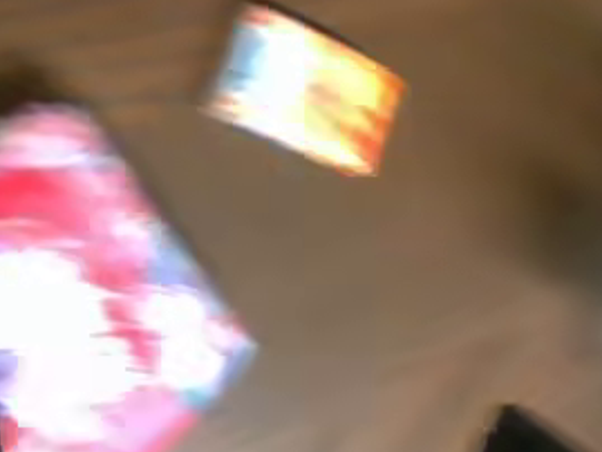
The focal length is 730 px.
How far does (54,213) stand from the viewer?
262mm

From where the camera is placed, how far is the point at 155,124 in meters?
0.335

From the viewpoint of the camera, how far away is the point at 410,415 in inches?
15.49

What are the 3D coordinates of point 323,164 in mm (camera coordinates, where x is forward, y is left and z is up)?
(371, -10, 32)

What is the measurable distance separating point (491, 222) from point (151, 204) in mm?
194

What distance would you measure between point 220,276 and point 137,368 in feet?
0.278

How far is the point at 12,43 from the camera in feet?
1.006

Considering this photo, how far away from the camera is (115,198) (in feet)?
0.897

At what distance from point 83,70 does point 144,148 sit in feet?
0.147

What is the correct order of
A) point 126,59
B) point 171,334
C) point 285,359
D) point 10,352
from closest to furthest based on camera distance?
point 10,352, point 171,334, point 126,59, point 285,359

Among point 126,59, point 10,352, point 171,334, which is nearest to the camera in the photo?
point 10,352

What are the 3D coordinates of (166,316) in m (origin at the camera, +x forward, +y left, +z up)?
(0.279, 0.052, -0.035)

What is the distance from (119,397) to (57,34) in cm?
16.2

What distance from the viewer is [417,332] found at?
1.296 feet

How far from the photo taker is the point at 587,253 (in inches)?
17.56

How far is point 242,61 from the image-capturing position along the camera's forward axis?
323 mm

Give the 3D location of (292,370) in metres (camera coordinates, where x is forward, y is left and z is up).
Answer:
(0.364, 0.006, -0.071)

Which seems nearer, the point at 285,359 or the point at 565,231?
the point at 285,359

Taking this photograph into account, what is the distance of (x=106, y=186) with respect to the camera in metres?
0.272

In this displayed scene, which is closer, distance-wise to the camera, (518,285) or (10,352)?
(10,352)

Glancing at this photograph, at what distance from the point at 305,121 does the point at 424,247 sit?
0.351 ft

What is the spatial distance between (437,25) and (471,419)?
8.49 inches

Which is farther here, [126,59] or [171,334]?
[126,59]
